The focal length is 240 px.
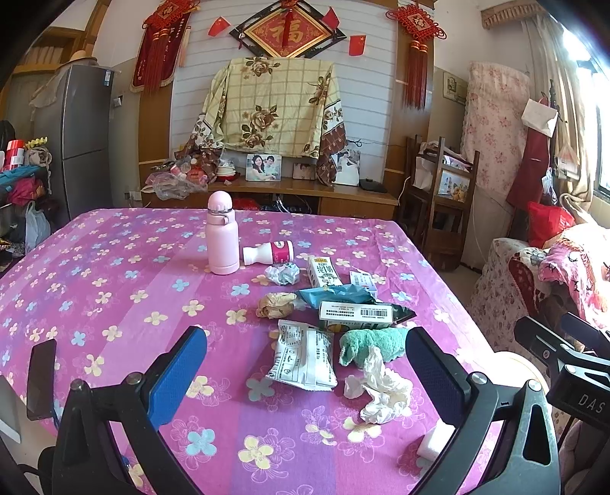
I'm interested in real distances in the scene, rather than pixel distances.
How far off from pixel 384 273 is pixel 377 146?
58.35 inches

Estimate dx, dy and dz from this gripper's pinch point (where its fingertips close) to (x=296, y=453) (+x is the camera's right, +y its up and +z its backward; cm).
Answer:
(-0.9, -17.0, -5.7)

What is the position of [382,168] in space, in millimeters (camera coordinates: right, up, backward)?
(626, 746, -1708)

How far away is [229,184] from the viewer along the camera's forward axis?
4.739 ft

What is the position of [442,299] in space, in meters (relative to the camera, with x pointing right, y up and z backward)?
(0.310, -0.086, -0.455)

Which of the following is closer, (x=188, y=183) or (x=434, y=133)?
(x=188, y=183)

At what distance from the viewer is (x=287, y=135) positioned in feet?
4.852

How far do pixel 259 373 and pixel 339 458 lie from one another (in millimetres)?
152

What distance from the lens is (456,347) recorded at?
1.081 ft

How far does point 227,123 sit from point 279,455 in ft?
5.876

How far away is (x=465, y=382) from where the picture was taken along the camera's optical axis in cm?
5.9

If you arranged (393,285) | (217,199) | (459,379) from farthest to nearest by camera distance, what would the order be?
1. (393,285)
2. (217,199)
3. (459,379)

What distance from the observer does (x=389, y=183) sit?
5.723ft

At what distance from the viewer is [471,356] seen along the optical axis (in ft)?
1.010

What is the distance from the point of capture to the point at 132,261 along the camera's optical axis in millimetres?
475

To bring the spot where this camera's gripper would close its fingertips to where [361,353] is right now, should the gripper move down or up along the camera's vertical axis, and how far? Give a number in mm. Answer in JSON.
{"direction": "down", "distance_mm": 81}

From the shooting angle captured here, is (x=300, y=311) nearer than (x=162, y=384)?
No

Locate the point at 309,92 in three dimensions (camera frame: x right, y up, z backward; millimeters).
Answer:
(37, 1163, -1302)

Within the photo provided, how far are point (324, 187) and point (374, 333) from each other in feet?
4.681

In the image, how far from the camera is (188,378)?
8.3cm

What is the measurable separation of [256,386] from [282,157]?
166.9 centimetres

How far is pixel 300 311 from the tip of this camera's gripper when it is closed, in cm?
27.4

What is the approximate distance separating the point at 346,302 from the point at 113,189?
7.992 feet

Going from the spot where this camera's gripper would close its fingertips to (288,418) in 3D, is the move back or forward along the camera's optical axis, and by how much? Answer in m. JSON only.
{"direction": "forward", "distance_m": 0.096}

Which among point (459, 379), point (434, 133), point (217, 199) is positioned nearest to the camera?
point (459, 379)

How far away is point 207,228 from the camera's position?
1.411 feet

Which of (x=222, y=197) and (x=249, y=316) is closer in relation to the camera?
(x=249, y=316)
